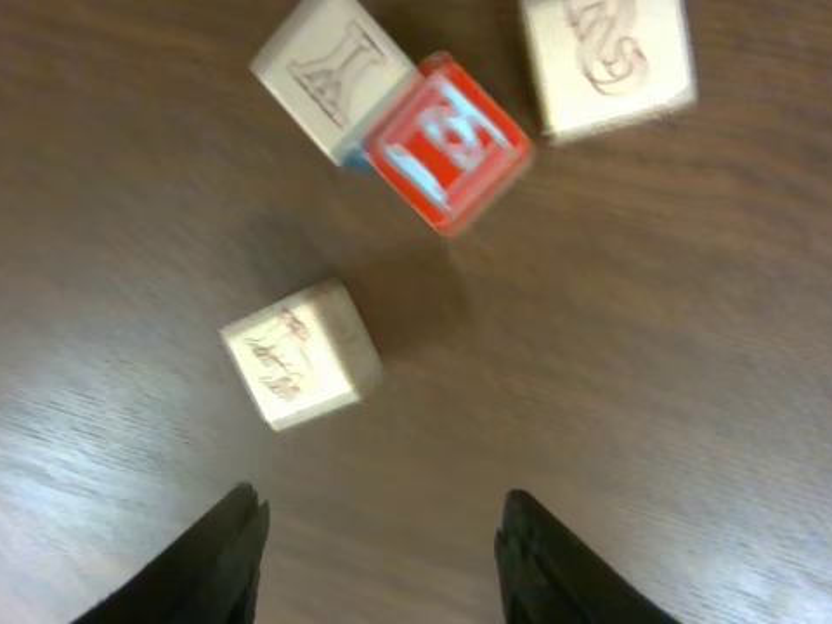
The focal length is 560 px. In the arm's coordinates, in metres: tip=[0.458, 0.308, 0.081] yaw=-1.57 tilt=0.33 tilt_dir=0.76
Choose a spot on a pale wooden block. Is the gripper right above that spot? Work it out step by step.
Pale wooden block: pixel (300, 345)
Where the gripper would land: (441, 372)
Error right in the picture ≈ -0.035 m
Error up in the picture ≈ 0.014 m
Picture right, in the arm's axes = (cos(yaw), sin(yaw)) = (cos(-1.57), sin(-1.57)) = (0.001, -1.000)
Picture up, in the arm's axes = (-sin(yaw), cos(yaw)) = (1.000, 0.001)
Move = error right × picture right + error up × picture up = -0.035 × (0.001, -1.000) + 0.014 × (1.000, 0.001) = (0.014, 0.035) m
Goal = tip + move = (0.458, 0.308) + (0.014, 0.035) = (0.472, 0.343) m
Length of the move = √(0.014² + 0.035²) = 0.038 m
Lined up (within 0.02 m)? 0.038 ≥ 0.02, so no
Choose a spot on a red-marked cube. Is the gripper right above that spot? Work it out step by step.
Red-marked cube: pixel (449, 149)
Where the gripper would land: (441, 372)
Error right in the picture ≈ 0.004 m
Error up in the picture ≈ 0.065 m
Picture right, in the arm's axes = (cos(yaw), sin(yaw)) = (cos(-1.57), sin(-1.57)) = (0.001, -1.000)
Picture up, in the arm's axes = (-sin(yaw), cos(yaw)) = (1.000, 0.001)
Move = error right × picture right + error up × picture up = 0.004 × (0.001, -1.000) + 0.065 × (1.000, 0.001) = (0.065, -0.004) m
Goal = tip + move = (0.458, 0.308) + (0.065, -0.004) = (0.523, 0.304) m
Length of the move = √(0.065² + (-0.004)²) = 0.065 m
Lined up (within 0.02 m)? 0.065 ≥ 0.02, so no
